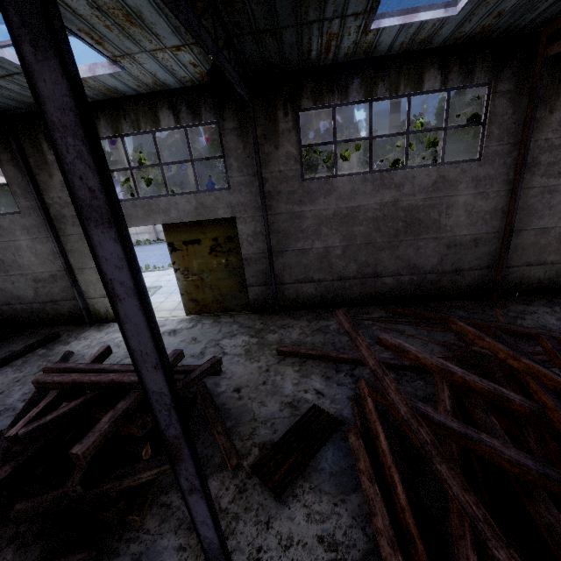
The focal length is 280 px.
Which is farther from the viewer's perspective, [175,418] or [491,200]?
[491,200]

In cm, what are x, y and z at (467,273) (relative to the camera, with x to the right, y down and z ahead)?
(670, -27, 1005)

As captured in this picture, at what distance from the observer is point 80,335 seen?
11.3 m

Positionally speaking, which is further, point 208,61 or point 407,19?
point 208,61

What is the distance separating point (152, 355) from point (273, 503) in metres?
4.16

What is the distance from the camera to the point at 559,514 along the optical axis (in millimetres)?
3428

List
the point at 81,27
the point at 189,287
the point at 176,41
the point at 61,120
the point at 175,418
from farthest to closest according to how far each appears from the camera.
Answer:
1. the point at 189,287
2. the point at 176,41
3. the point at 81,27
4. the point at 175,418
5. the point at 61,120

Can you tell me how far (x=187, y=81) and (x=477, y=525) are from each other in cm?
1122

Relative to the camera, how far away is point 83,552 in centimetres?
427

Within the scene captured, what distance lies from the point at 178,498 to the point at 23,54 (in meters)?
6.27

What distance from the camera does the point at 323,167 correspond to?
29.7m

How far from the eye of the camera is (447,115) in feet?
27.4

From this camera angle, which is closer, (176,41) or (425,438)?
(425,438)

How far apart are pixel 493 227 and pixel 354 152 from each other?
18.8m

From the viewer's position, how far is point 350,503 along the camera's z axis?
468cm

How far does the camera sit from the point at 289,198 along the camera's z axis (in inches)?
375

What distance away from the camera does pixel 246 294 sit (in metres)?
11.2

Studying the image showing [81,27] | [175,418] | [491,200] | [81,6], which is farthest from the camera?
[491,200]

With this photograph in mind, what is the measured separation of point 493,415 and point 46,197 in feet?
46.7

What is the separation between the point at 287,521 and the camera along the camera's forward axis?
4.55m

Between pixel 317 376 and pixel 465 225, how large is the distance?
23.3 feet

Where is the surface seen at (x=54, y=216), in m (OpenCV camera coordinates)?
(-8.35, -2.35, 10.38)

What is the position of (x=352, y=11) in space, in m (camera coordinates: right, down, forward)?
(1.51, -5.62, 5.86)
